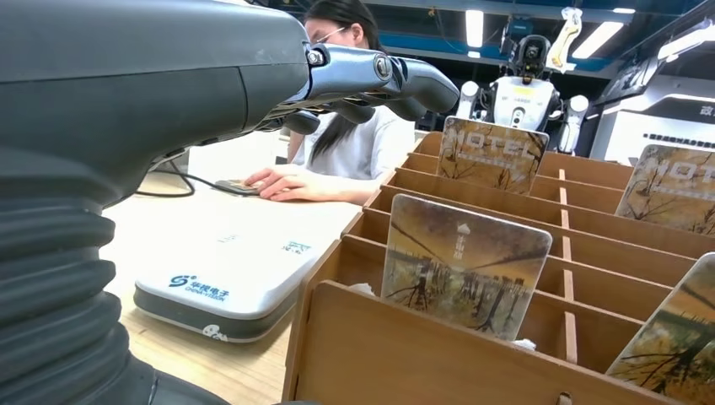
1. In terms of distance from the camera, does the spot at (431,140) exceed the spot at (381,236)?
A. Yes
B. No
A. Yes
